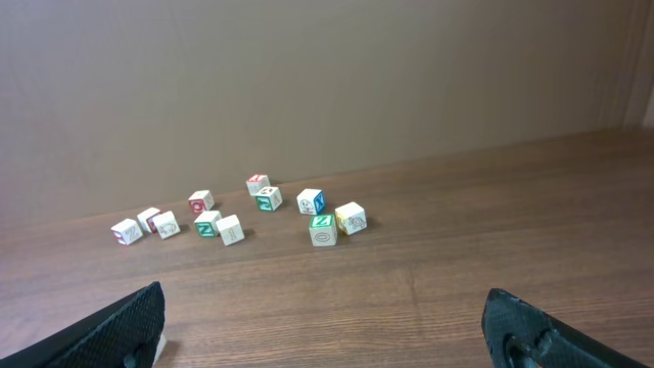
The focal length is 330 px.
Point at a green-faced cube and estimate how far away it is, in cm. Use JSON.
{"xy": [323, 231], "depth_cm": 43.1}
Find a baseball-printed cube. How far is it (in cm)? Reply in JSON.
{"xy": [128, 233], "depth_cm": 54.1}
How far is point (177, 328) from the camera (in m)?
0.35
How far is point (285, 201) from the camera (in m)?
0.58
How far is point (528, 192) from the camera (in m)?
0.46
